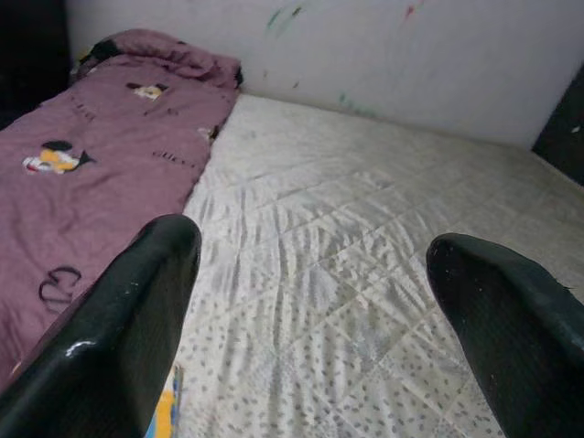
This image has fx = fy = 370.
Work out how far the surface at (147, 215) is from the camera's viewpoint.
Approximately 60.9 cm
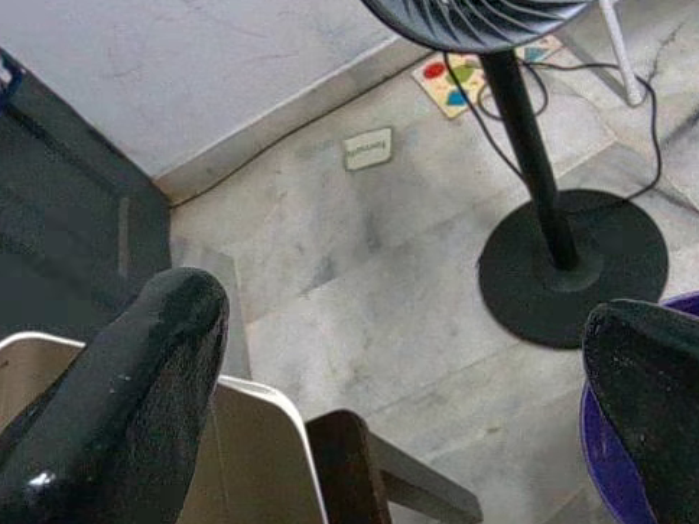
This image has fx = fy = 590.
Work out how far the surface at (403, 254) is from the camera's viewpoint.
Approximately 105.6 cm
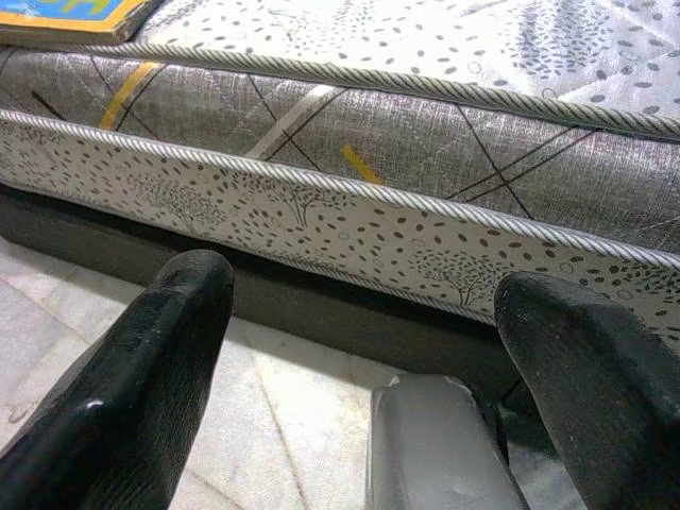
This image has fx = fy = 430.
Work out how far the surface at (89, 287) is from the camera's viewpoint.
Approximately 67.5 cm
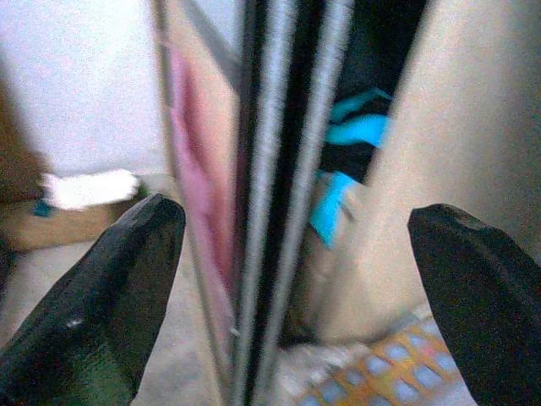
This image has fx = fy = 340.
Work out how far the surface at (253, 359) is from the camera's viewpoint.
Approximately 44.5 cm
